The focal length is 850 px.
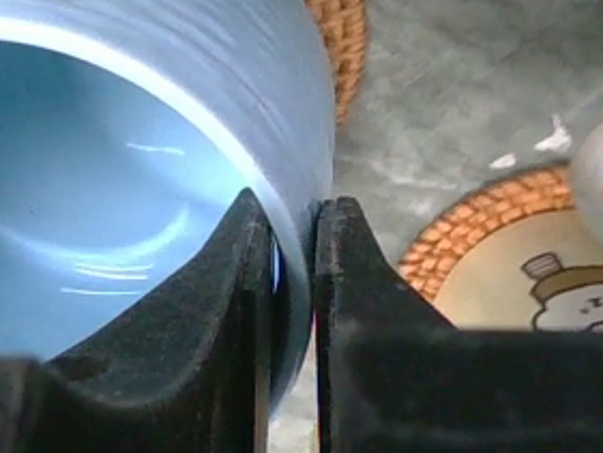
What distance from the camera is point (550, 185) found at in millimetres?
241

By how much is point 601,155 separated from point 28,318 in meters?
0.135

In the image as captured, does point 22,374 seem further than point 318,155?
No

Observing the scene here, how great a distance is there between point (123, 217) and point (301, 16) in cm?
6.8

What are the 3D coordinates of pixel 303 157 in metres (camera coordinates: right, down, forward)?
(0.000, -0.011, 0.139)

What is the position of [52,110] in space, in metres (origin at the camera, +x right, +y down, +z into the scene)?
(-0.058, -0.027, 0.199)

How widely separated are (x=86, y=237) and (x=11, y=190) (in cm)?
2.1

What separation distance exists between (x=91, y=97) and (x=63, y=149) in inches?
0.55

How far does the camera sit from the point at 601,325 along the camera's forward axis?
0.198 metres

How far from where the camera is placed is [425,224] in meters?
0.252

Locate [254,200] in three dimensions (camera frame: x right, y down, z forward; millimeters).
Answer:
(-7, -4, 137)

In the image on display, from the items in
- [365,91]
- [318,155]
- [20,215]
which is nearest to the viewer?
[318,155]

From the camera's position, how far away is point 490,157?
0.795ft

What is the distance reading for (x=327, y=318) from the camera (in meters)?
0.100

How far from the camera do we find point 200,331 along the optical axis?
0.286 ft

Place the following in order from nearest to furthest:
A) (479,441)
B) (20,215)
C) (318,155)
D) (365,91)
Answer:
(479,441) < (318,155) < (20,215) < (365,91)

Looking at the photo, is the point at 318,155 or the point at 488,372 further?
the point at 318,155

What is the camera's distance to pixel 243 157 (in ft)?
0.389

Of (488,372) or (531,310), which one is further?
(531,310)

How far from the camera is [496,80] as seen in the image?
23.1cm

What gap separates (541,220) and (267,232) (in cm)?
13.3

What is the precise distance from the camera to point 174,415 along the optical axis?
64mm
